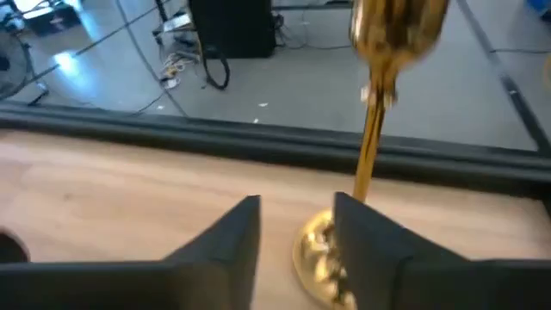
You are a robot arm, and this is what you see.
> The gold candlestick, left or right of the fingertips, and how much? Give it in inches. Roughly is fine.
right: 1 in
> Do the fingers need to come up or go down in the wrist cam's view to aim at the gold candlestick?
up
